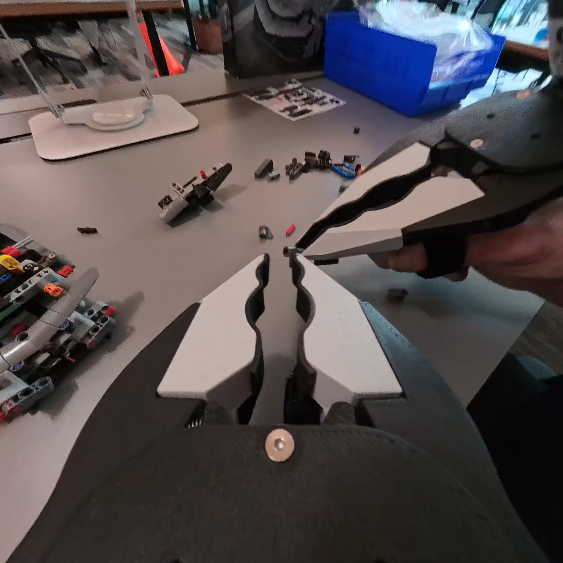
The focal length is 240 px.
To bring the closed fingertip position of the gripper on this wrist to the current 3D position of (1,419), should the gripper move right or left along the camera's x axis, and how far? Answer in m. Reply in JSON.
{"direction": "left", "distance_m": 0.171}

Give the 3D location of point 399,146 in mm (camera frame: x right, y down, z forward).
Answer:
(80, -91, 160)

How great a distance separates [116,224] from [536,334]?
154.2cm

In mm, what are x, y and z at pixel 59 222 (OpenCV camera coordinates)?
(-236, -63, 251)

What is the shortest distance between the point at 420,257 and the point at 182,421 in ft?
0.49

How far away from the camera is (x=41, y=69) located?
2.56 m

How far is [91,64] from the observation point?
2816mm

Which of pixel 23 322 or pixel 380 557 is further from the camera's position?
pixel 23 322

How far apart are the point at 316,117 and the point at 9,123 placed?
1.637 ft

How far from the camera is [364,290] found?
220 mm

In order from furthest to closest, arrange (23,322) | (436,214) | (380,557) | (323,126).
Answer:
(323,126), (23,322), (436,214), (380,557)

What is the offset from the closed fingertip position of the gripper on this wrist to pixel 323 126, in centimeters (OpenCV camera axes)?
(7.5, -25.8, 26.6)

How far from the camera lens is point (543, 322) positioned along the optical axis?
1071 millimetres

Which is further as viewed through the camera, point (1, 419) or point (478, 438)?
point (1, 419)

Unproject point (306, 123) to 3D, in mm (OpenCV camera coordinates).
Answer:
(45, -282, 421)

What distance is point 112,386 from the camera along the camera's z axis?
0.06 meters

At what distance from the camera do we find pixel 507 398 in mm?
179

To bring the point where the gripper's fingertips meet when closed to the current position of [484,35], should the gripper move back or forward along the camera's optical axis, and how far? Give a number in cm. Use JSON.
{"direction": "forward", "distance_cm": 28.1}

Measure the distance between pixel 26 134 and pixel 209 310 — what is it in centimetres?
50.1

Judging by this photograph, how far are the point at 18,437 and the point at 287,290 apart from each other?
0.660 ft

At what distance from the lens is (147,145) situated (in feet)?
1.15

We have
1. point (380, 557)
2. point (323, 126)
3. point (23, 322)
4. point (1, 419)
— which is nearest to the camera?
point (380, 557)

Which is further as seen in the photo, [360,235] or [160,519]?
[360,235]

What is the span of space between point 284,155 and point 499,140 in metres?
0.28

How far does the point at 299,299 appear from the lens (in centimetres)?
10.8

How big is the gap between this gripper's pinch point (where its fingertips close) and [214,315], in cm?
7.4

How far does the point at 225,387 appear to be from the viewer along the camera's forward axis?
6.5 centimetres
